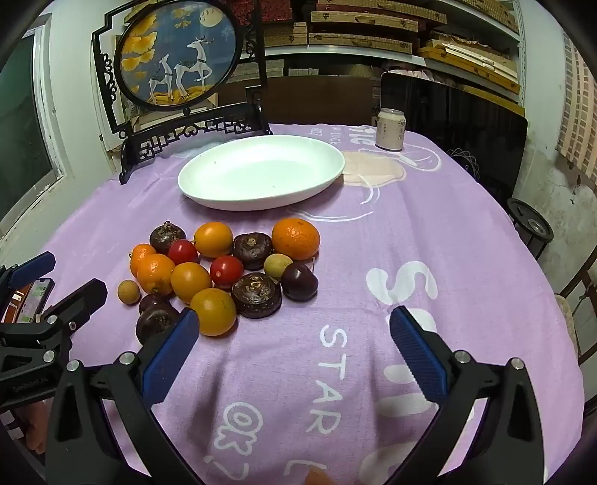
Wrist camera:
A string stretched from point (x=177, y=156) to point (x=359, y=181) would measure 44.4 cm.
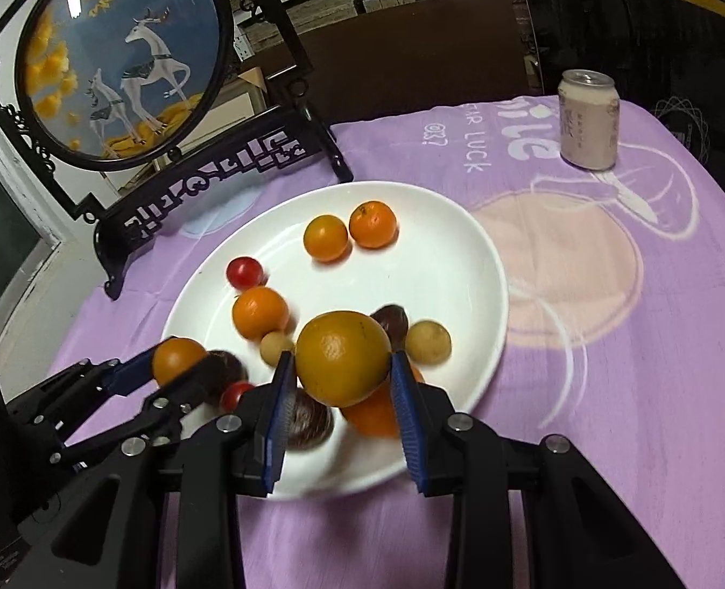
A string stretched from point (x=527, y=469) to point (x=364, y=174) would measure 35.0 cm.
